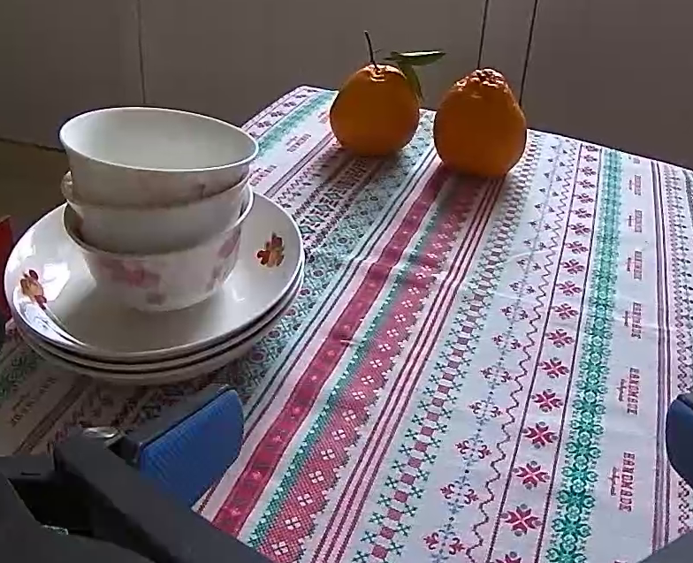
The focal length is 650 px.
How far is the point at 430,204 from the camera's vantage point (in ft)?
1.708

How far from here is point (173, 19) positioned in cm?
129.1

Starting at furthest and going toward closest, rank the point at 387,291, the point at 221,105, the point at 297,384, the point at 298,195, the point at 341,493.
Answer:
1. the point at 221,105
2. the point at 298,195
3. the point at 387,291
4. the point at 297,384
5. the point at 341,493

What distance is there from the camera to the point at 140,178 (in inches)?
11.85

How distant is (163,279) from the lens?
33.4 centimetres

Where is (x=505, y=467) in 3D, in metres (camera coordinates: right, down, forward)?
(0.077, 0.094, 0.314)

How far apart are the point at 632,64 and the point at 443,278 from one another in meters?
0.845

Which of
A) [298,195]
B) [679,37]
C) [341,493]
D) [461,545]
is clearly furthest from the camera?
[679,37]

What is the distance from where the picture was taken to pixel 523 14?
107.1 centimetres

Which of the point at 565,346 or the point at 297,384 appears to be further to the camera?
the point at 565,346

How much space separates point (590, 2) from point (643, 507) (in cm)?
98.4

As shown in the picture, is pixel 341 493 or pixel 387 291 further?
pixel 387 291

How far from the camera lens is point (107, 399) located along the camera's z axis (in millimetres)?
343

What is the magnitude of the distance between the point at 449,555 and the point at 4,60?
1702 mm

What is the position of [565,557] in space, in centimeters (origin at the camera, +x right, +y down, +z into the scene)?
(9.5, 12.8, 27.0)

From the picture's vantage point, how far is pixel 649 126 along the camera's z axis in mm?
1105

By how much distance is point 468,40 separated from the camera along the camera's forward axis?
113.3 centimetres

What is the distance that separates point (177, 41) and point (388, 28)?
1.550 feet

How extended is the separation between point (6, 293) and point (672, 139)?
1140 millimetres

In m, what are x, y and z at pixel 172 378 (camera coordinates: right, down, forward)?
(-0.088, 0.049, 0.322)

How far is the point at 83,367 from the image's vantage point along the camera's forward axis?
1.045 ft

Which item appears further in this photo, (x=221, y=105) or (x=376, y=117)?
(x=221, y=105)

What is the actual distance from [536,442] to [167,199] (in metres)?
0.223
